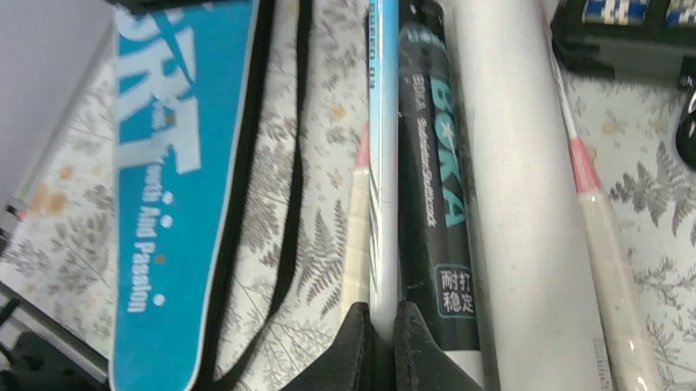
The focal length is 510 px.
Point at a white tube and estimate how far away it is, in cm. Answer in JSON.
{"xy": [552, 357], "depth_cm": 28.8}
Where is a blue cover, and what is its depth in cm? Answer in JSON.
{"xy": [185, 45], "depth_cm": 53.4}
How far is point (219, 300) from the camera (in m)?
0.44
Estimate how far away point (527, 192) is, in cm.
31.6
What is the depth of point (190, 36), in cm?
53.4
